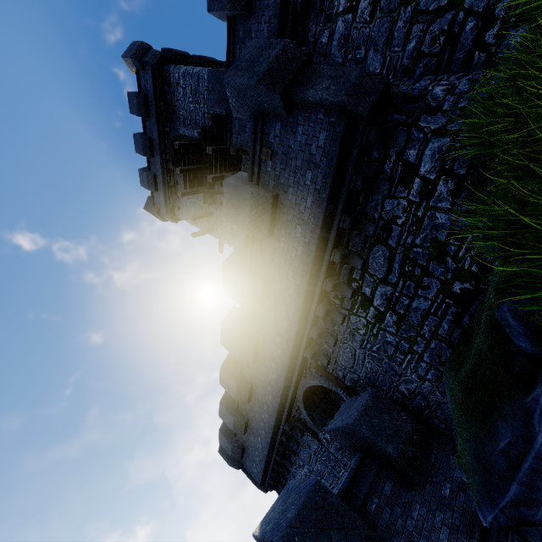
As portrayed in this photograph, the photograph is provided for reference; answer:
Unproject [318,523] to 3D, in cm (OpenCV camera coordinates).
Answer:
(91, 482, 517)

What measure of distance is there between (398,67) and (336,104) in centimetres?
356

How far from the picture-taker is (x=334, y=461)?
11375mm

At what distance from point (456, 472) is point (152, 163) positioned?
76.4 feet

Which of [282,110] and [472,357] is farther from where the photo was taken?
[282,110]

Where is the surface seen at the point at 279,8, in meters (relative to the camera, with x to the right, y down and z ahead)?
(0.28, -8.30, 8.58)

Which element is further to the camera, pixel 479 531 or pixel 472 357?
pixel 479 531

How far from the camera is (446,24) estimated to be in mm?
6652

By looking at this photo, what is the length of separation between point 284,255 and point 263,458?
12.4m

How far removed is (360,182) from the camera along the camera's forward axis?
246 inches

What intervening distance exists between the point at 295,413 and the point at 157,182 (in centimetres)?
1864

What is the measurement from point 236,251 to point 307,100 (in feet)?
19.5

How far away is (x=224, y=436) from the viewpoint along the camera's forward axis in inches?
637

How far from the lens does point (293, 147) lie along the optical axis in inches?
272

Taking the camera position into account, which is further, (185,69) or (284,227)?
(185,69)

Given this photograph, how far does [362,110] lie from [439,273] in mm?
3916

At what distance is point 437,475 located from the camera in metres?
6.58

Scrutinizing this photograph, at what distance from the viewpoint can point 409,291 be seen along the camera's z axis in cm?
674

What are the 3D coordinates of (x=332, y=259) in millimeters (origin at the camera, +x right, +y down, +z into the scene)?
(1689, -315, 7457)

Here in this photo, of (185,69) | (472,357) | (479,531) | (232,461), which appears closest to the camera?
(472,357)

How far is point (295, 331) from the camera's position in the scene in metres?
9.24

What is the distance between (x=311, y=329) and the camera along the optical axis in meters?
8.98

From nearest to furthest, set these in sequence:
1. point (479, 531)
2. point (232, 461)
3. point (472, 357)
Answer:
point (472, 357) → point (479, 531) → point (232, 461)
